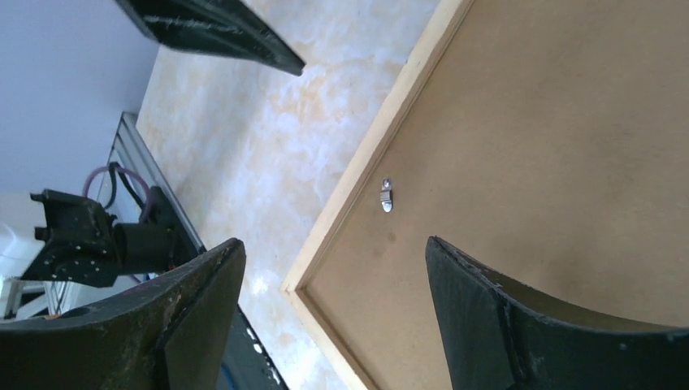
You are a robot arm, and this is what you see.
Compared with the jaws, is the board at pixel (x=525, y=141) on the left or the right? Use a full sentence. Compared with the jaws, the board at pixel (x=525, y=141) is off to the right.
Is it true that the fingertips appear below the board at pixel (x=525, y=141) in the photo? Yep.
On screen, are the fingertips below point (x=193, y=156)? Yep.
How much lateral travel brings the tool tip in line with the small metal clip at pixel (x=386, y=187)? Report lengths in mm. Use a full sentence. The side offset from the fingertips to the small metal clip at pixel (x=386, y=187) works out to 33 mm right.
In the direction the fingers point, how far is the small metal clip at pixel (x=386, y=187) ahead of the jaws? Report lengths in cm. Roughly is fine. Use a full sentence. In the pointing direction, the distance still to close between the jaws and the small metal clip at pixel (x=386, y=187) is 8 cm.
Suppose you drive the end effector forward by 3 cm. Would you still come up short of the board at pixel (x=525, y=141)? yep
